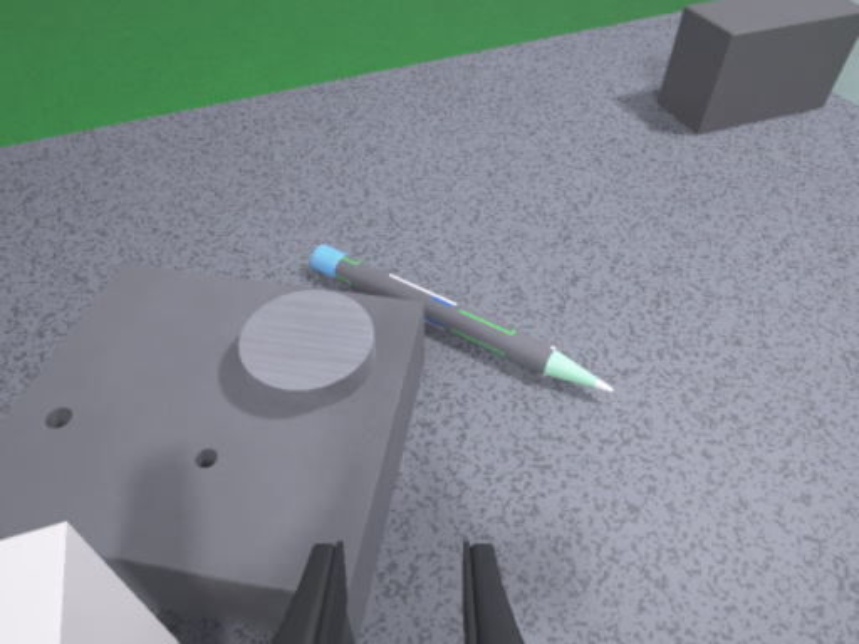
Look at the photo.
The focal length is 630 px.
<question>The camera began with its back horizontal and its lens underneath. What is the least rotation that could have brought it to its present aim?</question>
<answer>43°.</answer>
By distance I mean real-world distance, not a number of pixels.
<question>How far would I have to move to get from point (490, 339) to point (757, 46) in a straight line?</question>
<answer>23.0 cm.</answer>
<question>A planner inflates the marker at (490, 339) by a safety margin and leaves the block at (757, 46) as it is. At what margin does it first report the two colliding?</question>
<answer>19.8 cm.</answer>
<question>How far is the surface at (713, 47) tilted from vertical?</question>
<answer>0°.</answer>
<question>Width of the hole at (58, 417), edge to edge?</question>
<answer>0.8 cm.</answer>
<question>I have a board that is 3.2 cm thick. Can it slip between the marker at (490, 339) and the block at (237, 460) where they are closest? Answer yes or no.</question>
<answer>No.</answer>
